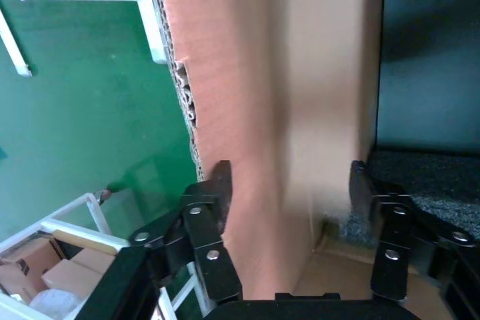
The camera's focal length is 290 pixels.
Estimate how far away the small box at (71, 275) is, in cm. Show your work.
Real size ≈ 11.4 cm
Endpoints: (65, 290), (76, 264)
Apparent size = sqrt((76 - 65)^2 + (290 - 264)^2) = 28 px
Depth = focal length * real size / apparent size = 290 * 11.4 / 28 = 118.1 cm
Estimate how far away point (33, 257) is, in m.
1.33
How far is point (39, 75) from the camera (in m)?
1.66
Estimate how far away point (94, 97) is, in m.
1.57
